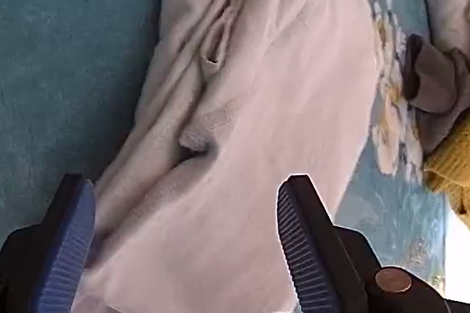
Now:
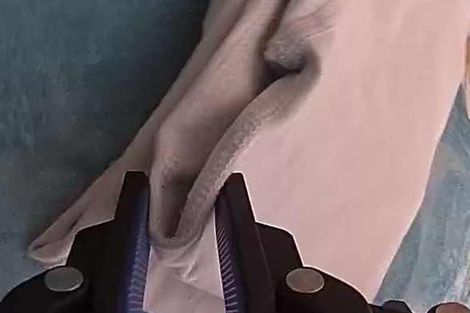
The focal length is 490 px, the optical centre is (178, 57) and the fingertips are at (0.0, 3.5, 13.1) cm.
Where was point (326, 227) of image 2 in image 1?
[238, 270]
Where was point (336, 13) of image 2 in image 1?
[238, 108]
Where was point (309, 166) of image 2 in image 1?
[219, 225]
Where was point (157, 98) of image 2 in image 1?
[99, 170]
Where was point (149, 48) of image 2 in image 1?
[94, 131]
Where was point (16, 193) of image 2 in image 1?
out of view
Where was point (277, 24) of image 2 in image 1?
[190, 117]
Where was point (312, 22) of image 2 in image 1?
[217, 116]
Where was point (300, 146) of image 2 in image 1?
[208, 211]
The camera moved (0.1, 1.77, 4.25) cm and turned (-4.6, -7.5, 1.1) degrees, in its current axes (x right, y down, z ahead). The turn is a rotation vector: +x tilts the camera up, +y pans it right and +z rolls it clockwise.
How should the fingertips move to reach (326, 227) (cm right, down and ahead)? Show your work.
In image 1: (238, 270)
Lens distortion: too large to triangulate
Depth ~ 18.8 cm
Right of the camera ~ 6.1 cm
Down from the camera ~ 7.0 cm
Offset = (right, down, depth) - fingertips = (6.1, 7.0, 18.8) - (0.0, 3.5, 13.1) = (6.1, 3.5, 5.7) cm
Would the fingertips close on that exact spot? no
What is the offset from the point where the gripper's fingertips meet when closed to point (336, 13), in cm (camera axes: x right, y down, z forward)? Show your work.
In image 1: (238, 108)
Lens distortion: small
Corrected for the turn = (238, 108) rotated by (4.6, 7.5, -1.1) degrees = (305, 67)
Parallax in y = 67 - 13 = 54 px
Pixels from centre = 67 - 57 = 10 px
Depth = (focal length * move down - pixels from centre * move ahead) / parallax = (490 * 1.77 - 10 * 4.25) / 54 = (867.3 - 42.5) / 54 = 824.8 / 54 = 15.3 cm
Right of the camera ~ 5.1 cm
Down from the camera ~ -1.4 cm
Offset = (right, down, depth) - fingertips = (5.1, -1.4, 15.3) - (0.0, 3.5, 13.1) = (5.1, -4.9, 2.2) cm
Would the fingertips close on that exact spot? no
